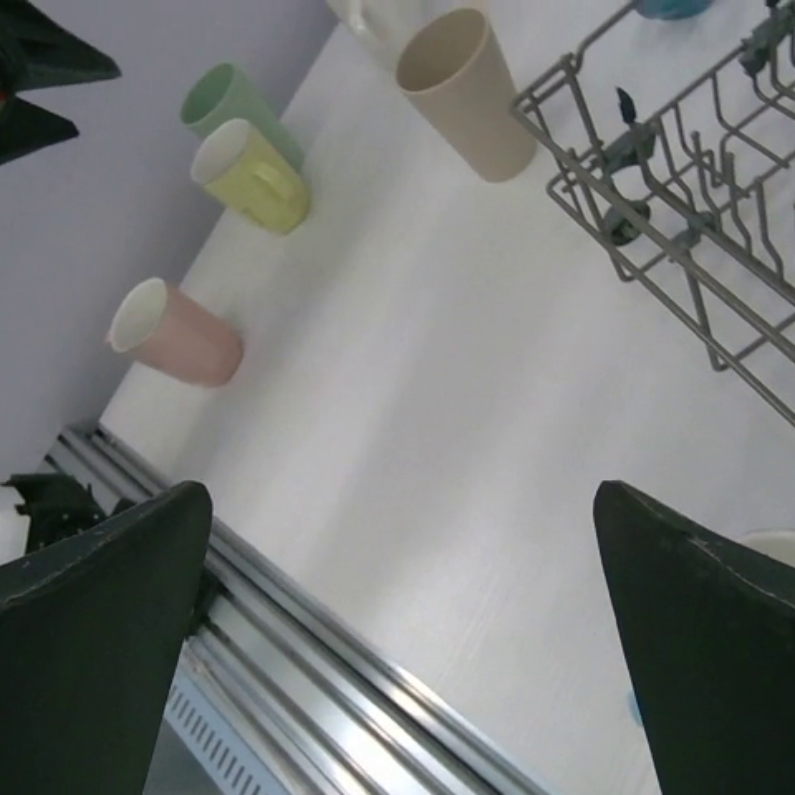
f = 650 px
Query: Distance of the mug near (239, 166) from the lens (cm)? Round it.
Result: Maybe 64 centimeters.
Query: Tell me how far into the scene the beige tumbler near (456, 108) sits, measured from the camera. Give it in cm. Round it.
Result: 51 centimeters from the camera.
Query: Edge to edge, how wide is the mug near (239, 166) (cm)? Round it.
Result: 8 centimeters wide.
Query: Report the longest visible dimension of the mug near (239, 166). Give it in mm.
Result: That's around 128 millimeters.
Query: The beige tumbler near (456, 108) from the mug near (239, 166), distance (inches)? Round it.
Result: Looks like 10 inches.
